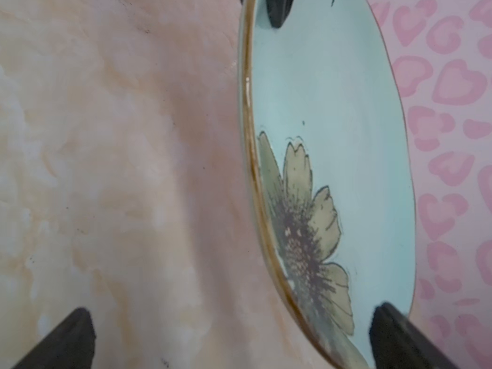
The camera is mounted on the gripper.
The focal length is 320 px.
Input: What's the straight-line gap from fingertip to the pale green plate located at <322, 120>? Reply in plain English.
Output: Straight-line range from the fingertips to the pale green plate located at <322, 120>: 112 millimetres.
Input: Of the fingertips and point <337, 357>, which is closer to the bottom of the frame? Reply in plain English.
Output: Point <337, 357> is closer to the bottom edge than the fingertips.
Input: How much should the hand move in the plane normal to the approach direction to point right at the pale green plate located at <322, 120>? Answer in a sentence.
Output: The sideways and vertical offset from the gripper's axis to the pale green plate located at <322, 120> is 52 millimetres right and 21 millimetres up.
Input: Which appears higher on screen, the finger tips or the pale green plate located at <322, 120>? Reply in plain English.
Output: The pale green plate located at <322, 120> is higher in the picture.
